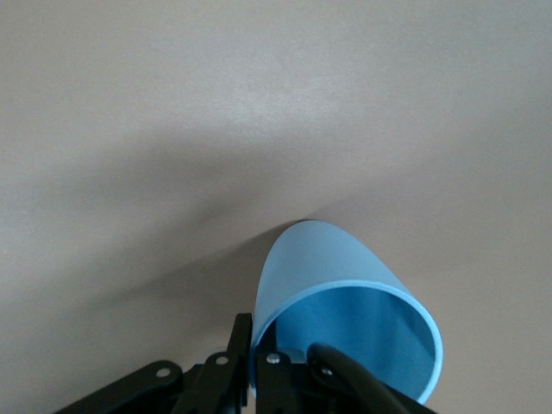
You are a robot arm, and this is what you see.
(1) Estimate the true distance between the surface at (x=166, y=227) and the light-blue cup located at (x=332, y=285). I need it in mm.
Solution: 139 mm.
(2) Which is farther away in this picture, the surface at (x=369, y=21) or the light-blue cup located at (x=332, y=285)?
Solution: The surface at (x=369, y=21).
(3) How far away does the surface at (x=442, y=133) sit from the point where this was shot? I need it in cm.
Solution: 22.3 cm.
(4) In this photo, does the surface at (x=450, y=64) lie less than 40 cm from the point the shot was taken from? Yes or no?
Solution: Yes.
